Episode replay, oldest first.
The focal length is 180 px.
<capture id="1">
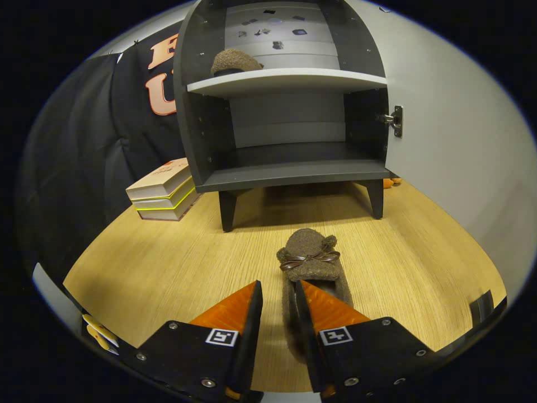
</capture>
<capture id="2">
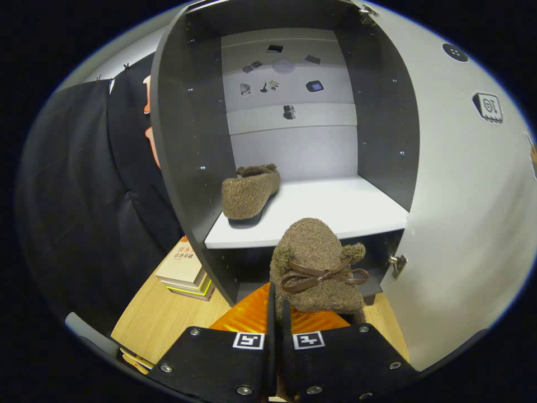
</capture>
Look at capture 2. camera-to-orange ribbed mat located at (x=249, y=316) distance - 3.5 inches
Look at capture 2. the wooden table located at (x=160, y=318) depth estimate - 9.0 inches
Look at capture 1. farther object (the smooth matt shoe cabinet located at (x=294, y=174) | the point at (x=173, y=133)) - the point at (x=173, y=133)
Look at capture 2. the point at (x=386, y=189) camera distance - 12.0 inches
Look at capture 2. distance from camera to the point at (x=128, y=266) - 28.1 inches
